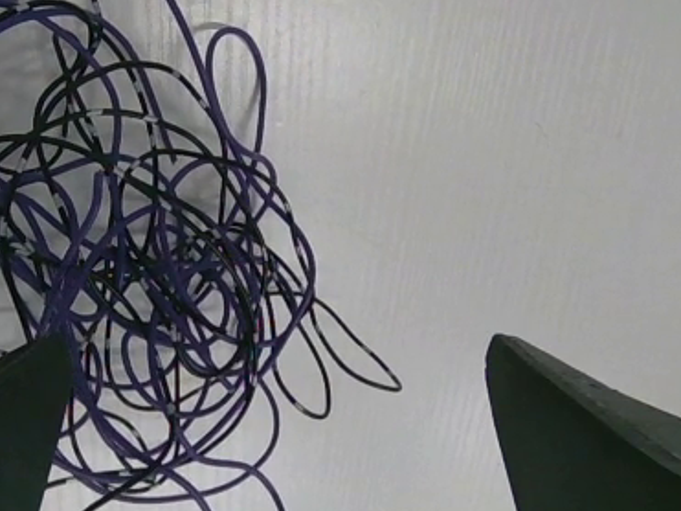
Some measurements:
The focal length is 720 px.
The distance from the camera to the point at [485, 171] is 25.9 centimeters.
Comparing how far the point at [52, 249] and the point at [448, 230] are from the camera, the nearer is the point at [52, 249].
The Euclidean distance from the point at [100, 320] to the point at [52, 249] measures 2.6 centimeters.
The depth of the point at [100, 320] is 20.9 centimeters.
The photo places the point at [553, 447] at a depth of 11.7 centimeters.
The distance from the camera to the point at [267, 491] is 26.8 centimeters.
